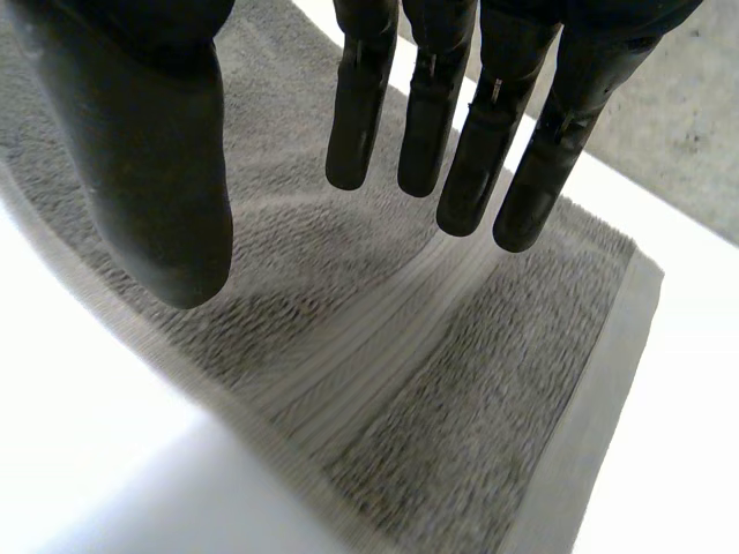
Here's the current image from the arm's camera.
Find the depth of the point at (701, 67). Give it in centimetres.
51.8 centimetres
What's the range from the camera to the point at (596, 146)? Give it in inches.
23.9 inches
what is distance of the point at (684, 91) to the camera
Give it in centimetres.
53.4 centimetres
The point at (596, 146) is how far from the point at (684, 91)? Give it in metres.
0.109 metres
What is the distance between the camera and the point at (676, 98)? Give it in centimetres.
54.0 centimetres
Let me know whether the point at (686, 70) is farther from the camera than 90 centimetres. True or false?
false
